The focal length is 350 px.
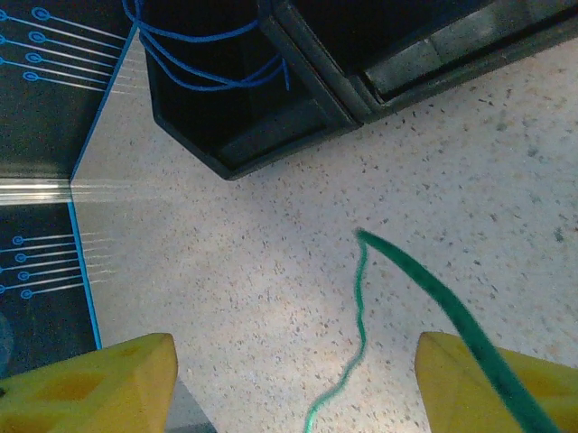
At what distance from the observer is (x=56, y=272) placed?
70.5 centimetres

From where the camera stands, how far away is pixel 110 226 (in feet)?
1.814

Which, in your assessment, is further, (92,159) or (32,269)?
(32,269)

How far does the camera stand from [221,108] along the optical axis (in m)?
0.253

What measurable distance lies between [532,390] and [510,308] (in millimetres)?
104

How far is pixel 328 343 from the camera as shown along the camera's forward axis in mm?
241

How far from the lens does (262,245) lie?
28.4cm

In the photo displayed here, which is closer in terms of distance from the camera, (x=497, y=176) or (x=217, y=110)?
(x=497, y=176)

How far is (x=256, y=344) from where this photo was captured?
299 mm

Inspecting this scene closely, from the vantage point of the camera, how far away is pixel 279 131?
0.202 meters

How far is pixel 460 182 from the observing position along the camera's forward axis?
171mm

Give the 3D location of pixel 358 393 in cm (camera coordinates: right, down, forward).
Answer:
(4.4, 11.2, 22.6)

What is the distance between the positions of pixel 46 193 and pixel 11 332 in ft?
0.913

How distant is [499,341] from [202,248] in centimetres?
26.6

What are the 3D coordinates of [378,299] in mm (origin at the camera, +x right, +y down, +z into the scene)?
(53, 47, 210)

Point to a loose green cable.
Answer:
[361, 308]

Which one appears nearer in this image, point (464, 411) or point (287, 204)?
point (464, 411)
